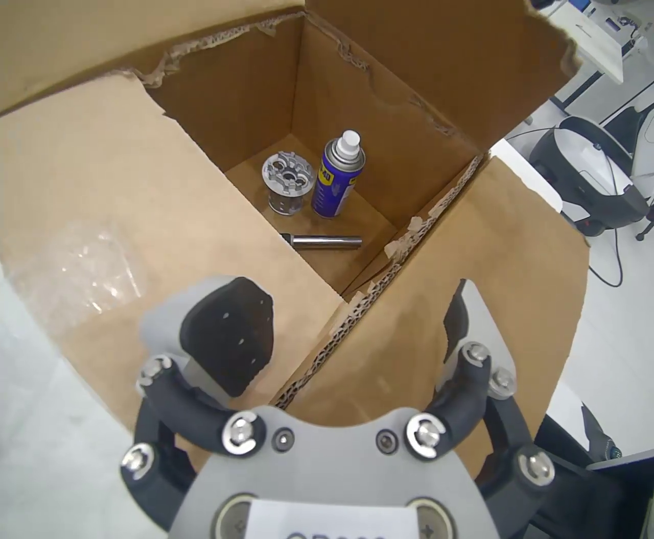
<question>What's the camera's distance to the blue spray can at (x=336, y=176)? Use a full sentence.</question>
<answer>The camera is separated from the blue spray can at (x=336, y=176) by 25.6 cm.</answer>
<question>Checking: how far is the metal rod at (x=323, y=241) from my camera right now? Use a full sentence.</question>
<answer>The camera depth at the metal rod at (x=323, y=241) is 30.5 cm.</answer>
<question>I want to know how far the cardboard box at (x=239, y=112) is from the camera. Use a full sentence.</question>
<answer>The distance from the camera to the cardboard box at (x=239, y=112) comes out to 27.2 cm.</answer>
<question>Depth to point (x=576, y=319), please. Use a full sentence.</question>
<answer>The camera depth at point (x=576, y=319) is 15.9 cm.</answer>
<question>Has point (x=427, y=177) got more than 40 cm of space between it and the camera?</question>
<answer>no</answer>
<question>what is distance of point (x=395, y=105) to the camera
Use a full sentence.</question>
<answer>The distance between the lens and point (x=395, y=105) is 24.0 cm.</answer>
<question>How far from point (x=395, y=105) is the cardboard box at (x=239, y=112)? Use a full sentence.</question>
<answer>A straight line from the cardboard box at (x=239, y=112) to point (x=395, y=105) would be 17.4 cm long.</answer>
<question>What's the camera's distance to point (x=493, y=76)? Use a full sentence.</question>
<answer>The distance between the lens and point (x=493, y=76) is 17.2 cm.</answer>
